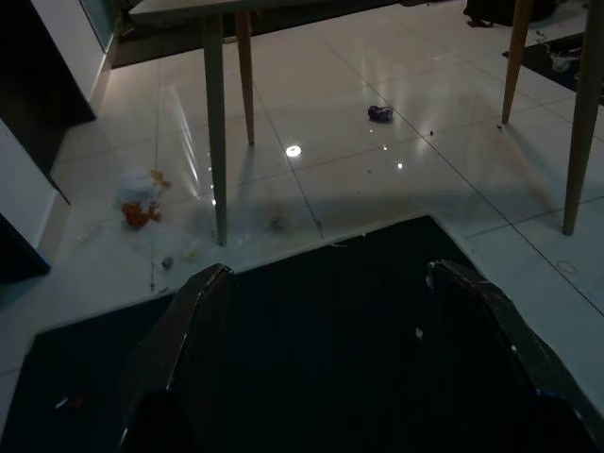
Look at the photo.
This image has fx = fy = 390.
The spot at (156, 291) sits 1.072m from the camera.
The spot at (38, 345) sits 0.993m from the camera.
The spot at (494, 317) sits 0.078m from the camera.
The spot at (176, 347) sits 0.072m from the camera.
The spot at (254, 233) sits 1.185m from the camera.
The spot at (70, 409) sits 0.871m from the camera.
